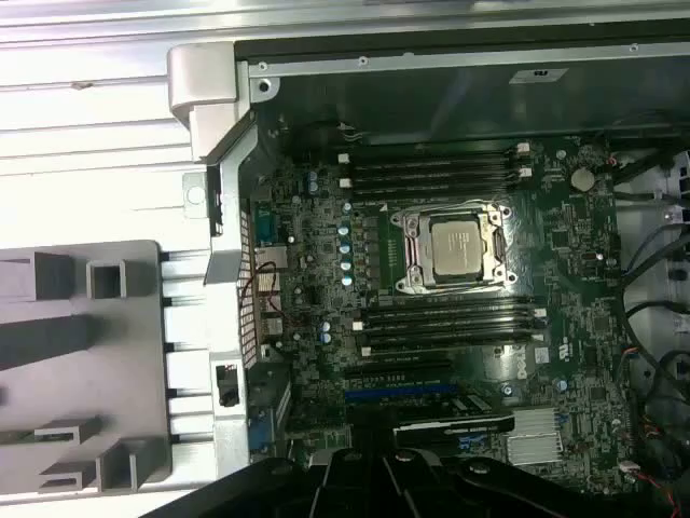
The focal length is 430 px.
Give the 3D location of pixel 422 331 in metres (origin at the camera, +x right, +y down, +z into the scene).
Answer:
(0.066, 0.055, 0.356)

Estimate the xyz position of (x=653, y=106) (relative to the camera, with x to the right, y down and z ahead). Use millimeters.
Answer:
(220, -113, 300)

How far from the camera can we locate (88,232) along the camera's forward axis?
37.3 centimetres

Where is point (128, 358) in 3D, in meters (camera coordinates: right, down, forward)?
(-0.184, 0.080, 0.364)

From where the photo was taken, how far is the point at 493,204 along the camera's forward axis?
1.178ft

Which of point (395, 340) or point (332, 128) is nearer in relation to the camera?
point (332, 128)

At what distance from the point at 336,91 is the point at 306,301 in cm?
17.5

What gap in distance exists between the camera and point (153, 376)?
364mm

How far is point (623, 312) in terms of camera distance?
1.165 feet

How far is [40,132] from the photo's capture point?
14.81 inches

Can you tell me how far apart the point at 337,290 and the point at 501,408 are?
15.3 centimetres

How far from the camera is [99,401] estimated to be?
361 millimetres

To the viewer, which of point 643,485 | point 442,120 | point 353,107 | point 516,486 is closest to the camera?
point 516,486

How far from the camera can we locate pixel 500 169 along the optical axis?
0.360 metres

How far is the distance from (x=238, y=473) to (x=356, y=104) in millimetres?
222

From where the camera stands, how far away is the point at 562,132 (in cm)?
36.0

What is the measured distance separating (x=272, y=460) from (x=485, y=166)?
31.4 centimetres

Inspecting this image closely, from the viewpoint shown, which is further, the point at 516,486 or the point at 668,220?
the point at 668,220

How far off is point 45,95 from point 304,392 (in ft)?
1.142

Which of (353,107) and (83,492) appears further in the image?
(83,492)

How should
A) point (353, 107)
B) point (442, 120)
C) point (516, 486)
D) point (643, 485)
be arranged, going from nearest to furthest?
point (516, 486), point (353, 107), point (442, 120), point (643, 485)

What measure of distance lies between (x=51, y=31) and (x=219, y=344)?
1.200ft

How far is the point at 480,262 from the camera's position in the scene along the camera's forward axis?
353 mm
